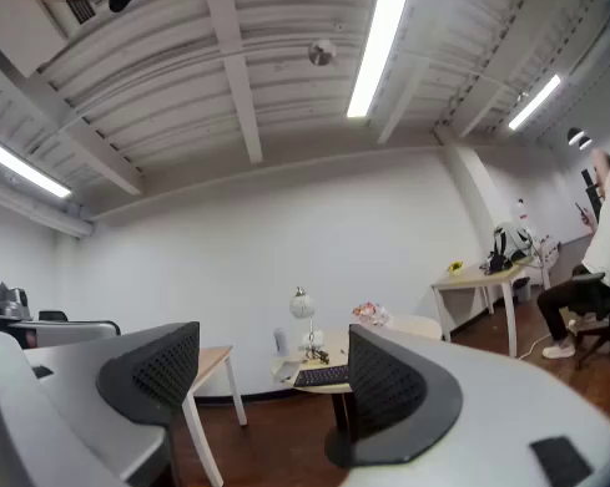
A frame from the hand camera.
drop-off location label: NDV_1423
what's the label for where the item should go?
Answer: the item should go to NDV_1423.
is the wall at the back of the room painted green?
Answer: no, it's white
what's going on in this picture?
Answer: it's a wide view of a white-walled room with a few light wood tables, a lamp and a keyboard, a person sitting off to the right, and gripper jaws in the foreground.
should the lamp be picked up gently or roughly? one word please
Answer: gently
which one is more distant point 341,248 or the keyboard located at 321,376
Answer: point 341,248
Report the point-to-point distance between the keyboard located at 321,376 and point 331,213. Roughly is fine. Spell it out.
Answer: one hundred sixty-six centimetres
